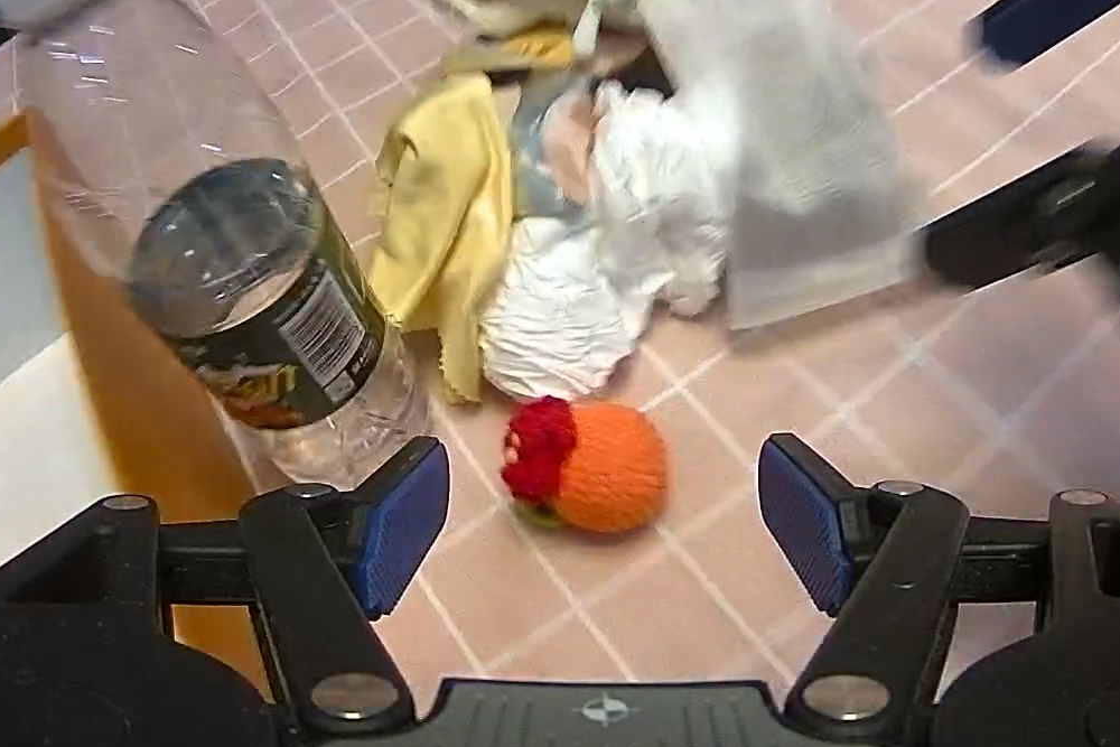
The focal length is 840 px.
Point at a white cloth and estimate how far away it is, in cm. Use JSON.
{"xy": [558, 327], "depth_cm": 28.6}
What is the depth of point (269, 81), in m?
0.447
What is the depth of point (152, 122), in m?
0.161
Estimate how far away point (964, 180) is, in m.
0.348
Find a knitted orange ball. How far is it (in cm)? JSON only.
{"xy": [589, 464], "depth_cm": 25.2}
